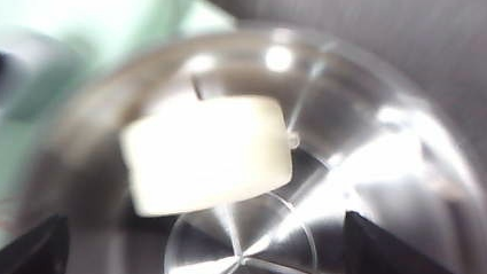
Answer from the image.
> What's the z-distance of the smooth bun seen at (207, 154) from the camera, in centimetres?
16.8 centimetres
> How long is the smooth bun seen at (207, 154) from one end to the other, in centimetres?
5.6 centimetres
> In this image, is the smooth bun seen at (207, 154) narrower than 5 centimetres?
yep
